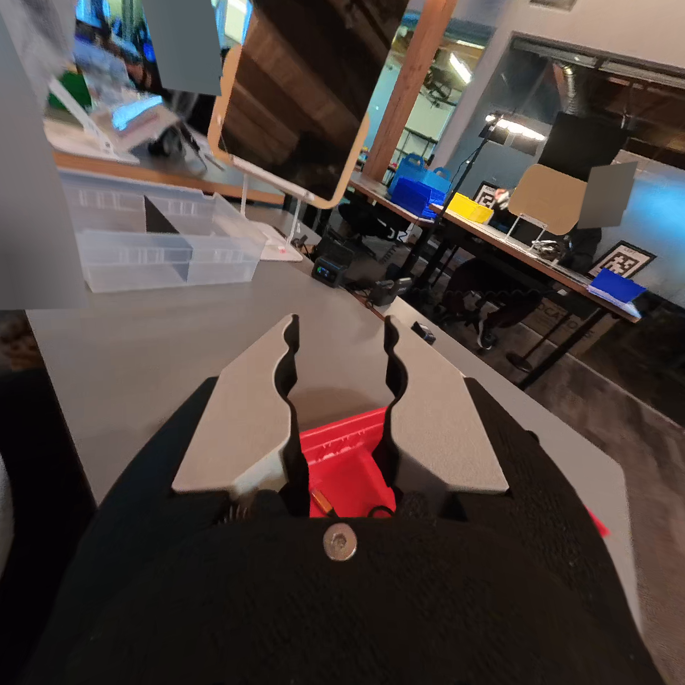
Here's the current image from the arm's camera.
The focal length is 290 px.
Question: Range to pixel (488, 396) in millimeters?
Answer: 86 millimeters from the camera.

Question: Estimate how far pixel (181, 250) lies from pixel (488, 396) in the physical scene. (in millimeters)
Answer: My estimate is 509 millimeters.

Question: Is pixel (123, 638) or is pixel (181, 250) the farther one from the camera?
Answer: It would be pixel (181, 250).

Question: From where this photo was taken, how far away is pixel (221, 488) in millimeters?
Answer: The depth is 62 millimeters.

